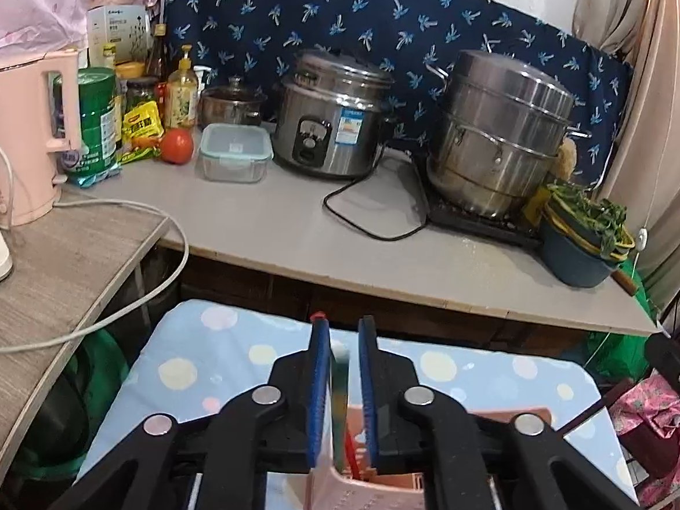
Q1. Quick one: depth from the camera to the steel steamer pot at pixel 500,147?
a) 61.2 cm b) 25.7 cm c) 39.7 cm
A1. a

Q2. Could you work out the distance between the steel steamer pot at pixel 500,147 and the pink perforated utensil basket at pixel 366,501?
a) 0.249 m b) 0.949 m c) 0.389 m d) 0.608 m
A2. d

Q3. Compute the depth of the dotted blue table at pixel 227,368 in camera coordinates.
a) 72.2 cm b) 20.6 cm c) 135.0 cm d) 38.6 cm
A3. d

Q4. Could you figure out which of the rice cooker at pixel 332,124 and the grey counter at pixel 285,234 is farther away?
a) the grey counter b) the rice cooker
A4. b

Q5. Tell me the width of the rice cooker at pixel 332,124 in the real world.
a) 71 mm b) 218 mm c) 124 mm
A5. b

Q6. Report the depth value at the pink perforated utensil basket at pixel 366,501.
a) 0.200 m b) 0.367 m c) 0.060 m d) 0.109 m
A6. a

